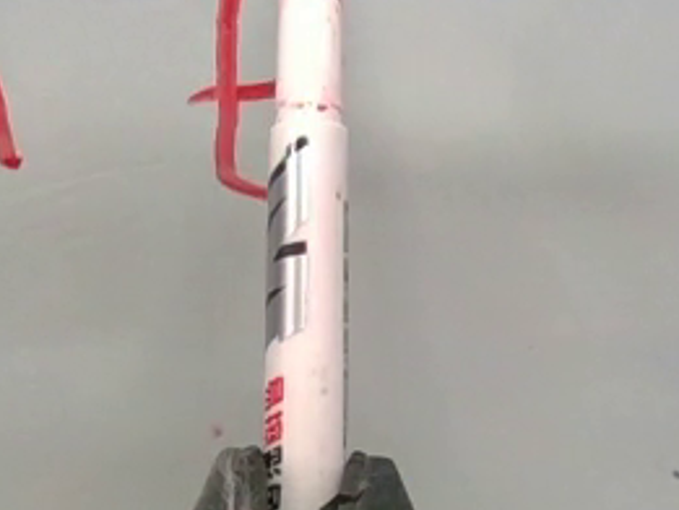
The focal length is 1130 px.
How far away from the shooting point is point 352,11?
0.567ft

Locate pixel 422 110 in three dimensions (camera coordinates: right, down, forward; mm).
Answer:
(13, -23, 182)

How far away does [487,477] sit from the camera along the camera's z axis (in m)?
0.230

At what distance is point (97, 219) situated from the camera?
193 mm

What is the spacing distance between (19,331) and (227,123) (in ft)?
0.193

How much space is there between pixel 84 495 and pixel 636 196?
4.99 inches

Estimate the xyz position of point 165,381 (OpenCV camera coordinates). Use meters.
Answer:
(-0.033, 0.024, 0.214)

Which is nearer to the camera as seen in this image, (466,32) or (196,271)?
(466,32)

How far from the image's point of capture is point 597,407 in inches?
8.61

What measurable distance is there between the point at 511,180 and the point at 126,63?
6.5 cm

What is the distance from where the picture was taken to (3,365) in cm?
21.3

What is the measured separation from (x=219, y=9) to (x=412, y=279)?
2.31 inches

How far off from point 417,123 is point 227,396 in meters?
0.068

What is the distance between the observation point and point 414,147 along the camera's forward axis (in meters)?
0.186

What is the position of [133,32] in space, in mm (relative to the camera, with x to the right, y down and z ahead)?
(-31, -33, 174)

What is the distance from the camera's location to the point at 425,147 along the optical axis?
0.610 ft

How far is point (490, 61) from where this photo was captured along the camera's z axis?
178 millimetres

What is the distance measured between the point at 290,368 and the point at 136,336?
8.1 centimetres

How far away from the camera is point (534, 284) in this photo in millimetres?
202
